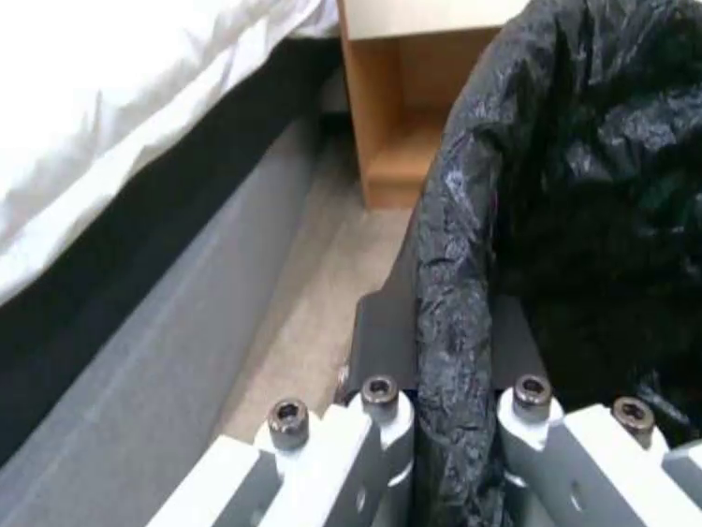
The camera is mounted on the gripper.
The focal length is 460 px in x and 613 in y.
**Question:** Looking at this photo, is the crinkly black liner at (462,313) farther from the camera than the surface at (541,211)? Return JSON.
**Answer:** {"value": false}

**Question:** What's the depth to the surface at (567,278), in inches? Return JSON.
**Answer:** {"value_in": 6.8}

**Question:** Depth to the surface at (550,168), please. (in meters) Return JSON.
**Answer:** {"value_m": 0.152}

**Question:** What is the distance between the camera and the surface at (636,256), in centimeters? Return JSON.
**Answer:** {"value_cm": 16.7}

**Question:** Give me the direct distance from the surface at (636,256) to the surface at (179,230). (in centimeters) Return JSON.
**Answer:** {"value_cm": 56.0}

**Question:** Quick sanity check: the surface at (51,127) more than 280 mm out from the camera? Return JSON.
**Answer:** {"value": true}

